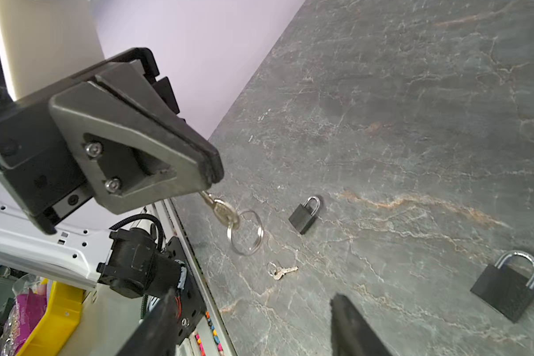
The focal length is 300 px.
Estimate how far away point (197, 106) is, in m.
0.784
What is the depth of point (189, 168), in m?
0.122
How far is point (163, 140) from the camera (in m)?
0.125
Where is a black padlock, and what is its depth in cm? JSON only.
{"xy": [502, 286], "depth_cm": 23.8}
